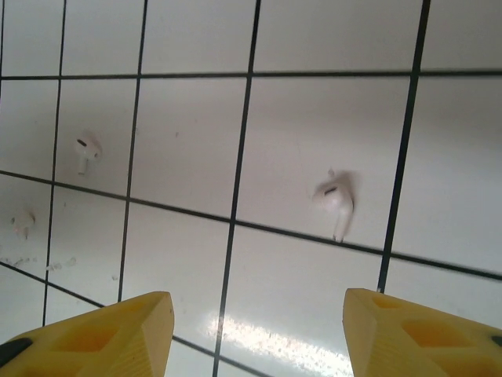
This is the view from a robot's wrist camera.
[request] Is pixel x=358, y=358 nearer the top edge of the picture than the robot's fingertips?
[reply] No.
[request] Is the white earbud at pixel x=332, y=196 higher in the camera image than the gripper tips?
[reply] Yes.
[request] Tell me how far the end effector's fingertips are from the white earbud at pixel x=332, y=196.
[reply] 104 millimetres away.
